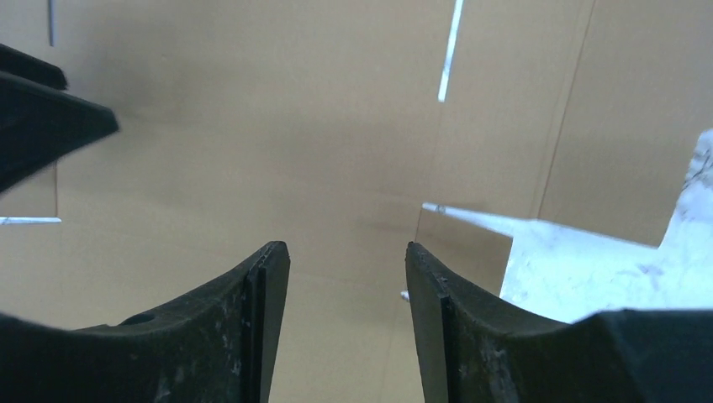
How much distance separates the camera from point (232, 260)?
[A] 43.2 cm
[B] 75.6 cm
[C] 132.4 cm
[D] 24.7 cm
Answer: D
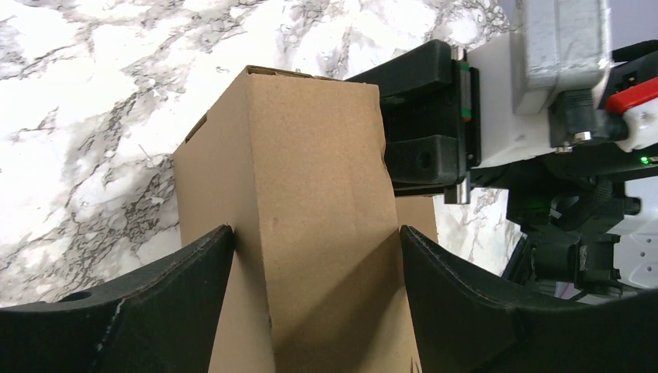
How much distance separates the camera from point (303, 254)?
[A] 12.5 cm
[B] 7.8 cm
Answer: A
